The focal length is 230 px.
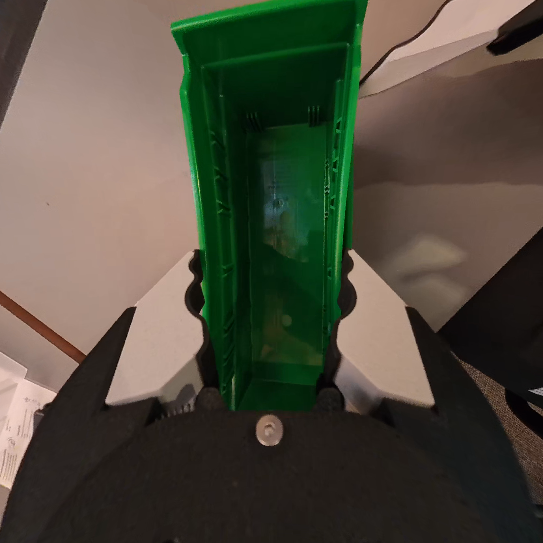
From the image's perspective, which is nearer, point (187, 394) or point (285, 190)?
point (187, 394)

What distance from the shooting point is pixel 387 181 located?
24.1 centimetres

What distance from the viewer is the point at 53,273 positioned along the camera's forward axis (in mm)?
310

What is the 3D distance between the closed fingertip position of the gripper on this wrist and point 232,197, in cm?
6.4

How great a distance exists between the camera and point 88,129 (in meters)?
0.27

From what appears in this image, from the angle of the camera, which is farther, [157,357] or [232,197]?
[232,197]

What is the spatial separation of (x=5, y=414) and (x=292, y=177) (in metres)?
0.50

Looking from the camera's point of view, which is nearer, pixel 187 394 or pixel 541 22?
pixel 187 394

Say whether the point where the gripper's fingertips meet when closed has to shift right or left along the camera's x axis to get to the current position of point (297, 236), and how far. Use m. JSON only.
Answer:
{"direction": "right", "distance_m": 0.024}

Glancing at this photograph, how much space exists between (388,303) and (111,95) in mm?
361

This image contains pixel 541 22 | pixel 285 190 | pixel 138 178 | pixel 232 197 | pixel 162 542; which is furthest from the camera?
pixel 138 178

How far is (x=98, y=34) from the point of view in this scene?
254 millimetres

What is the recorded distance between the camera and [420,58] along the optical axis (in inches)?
4.48

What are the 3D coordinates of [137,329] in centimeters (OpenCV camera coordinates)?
(-4.6, 2.0, 7.8)

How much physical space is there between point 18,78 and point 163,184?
215mm

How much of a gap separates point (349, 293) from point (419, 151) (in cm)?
22.3

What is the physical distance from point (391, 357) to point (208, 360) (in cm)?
5.7

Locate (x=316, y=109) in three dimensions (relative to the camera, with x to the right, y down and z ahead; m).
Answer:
(0.036, -0.131, 0.184)

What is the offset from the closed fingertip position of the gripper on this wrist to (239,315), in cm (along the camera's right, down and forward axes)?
(-2.8, 5.4, 4.9)

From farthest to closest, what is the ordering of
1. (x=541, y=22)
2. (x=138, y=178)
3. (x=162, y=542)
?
(x=138, y=178), (x=541, y=22), (x=162, y=542)

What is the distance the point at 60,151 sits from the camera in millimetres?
282

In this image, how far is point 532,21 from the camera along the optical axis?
9.6 cm

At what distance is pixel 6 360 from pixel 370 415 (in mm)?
505

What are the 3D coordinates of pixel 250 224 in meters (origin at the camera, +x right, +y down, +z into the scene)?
(-0.020, -0.044, 0.215)

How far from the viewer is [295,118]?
19.5 cm

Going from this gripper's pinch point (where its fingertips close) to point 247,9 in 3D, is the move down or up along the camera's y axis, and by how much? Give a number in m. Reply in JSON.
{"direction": "up", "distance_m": 0.123}

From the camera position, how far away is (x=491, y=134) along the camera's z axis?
0.730ft
